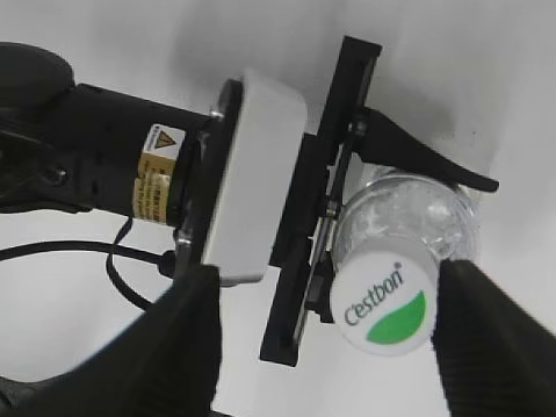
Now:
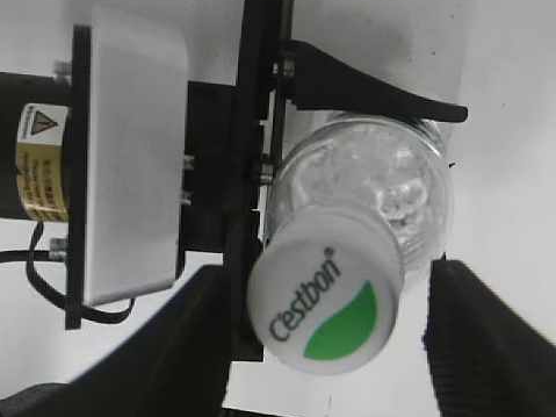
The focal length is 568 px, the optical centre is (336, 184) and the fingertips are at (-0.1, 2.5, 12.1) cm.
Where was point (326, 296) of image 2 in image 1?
[390, 297]
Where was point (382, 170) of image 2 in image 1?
[428, 218]
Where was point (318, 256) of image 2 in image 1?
[389, 267]
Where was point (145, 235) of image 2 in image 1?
[250, 238]
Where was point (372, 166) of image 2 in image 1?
[420, 214]
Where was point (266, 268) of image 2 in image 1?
[349, 270]
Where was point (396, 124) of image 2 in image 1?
[441, 185]
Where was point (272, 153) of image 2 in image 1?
[335, 193]
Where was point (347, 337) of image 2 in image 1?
[401, 329]
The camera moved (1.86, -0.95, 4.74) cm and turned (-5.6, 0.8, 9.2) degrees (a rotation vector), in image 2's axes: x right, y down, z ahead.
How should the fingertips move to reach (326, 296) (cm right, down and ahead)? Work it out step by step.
In image 1: (390, 297)
Lens distortion: small
Without the rotation = (390, 297) rotated by (5.6, -0.8, -9.2) degrees = (394, 231)
Shift in x = 394 − 326 = 68 px
Pixels from centre = 394 − 336 = 58 px
Depth = (focal length × move right − pixels from centre × move ahead) ÷ shift = (568 × 1.86 − 58 × 4.74) ÷ 68 = (1056.48 − 274.92) ÷ 68 = 781.56 ÷ 68 = 11.5 cm
Right of the camera = (x − centre x) × depth ÷ focal length = (326 − 336) × 11.5 ÷ 568 = -0.2 cm
Down from the camera = (y − centre y) × depth ÷ focal length = (296 − 184) × 11.5 ÷ 568 = 2.3 cm
Offset = (right, down, depth) − fingertips = (-0.2, 2.3, 11.5) − (-0.1, 2.5, 12.1) = (-0.1, -0.2, -0.6) cm
Would the fingertips close on that exact spot? yes
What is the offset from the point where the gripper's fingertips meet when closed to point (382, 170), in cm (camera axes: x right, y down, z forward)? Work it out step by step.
In image 1: (428, 218)
Lens distortion: small
Without the rotation = (428, 218) rotated by (5.6, -0.8, -9.2) degrees = (420, 148)
Shift in x = 420 − 382 = 38 px
Pixels from centre = 420 − 336 = 84 px
Depth = (focal length × move right − pixels from centre × move ahead) ÷ shift = (568 × 1.86 − 84 × 4.74) ÷ 38 = (1056.48 − 398.16) ÷ 38 = 658.32 ÷ 38 = 17.3 cm
Right of the camera = (x − centre x) × depth ÷ focal length = (382 − 336) × 17.3 ÷ 568 = 1.4 cm
Down from the camera = (y − centre y) × depth ÷ focal length = (170 − 184) × 17.3 ÷ 568 = -0.4 cm
Offset = (right, down, depth) − fingertips = (1.4, -0.4, 17.3) − (-0.1, 2.5, 12.1) = (1.5, -2.9, 5.2) cm
Would the fingertips close on that exact spot? no
